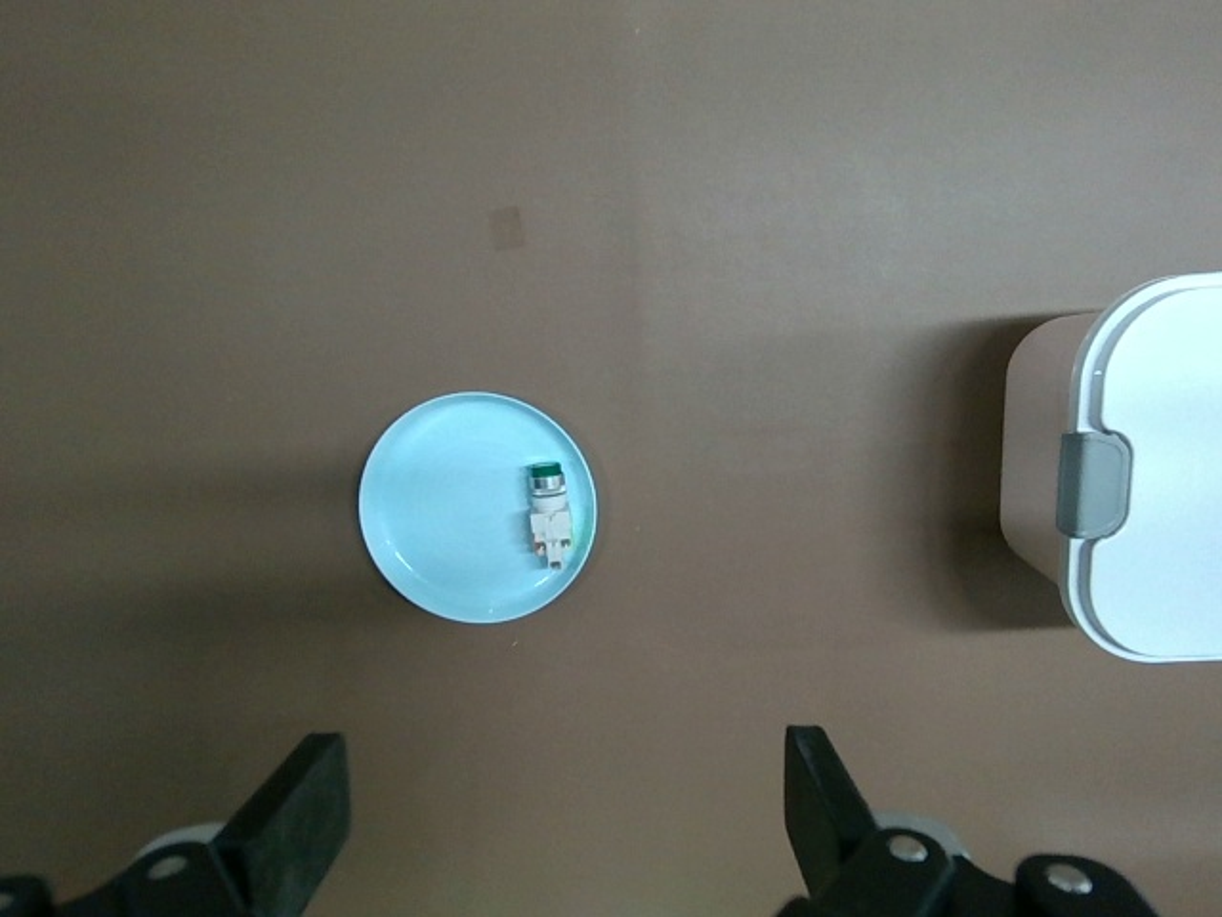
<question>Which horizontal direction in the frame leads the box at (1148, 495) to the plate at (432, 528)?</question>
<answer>left</answer>
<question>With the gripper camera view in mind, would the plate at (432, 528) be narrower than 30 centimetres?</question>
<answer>yes</answer>
